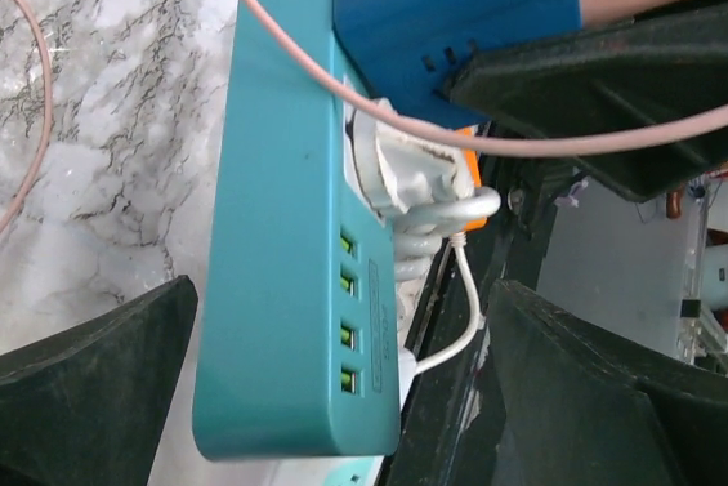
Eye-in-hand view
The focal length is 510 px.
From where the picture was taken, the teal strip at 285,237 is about 4.3 inches away.
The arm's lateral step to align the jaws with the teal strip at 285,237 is 0.4 inches left.
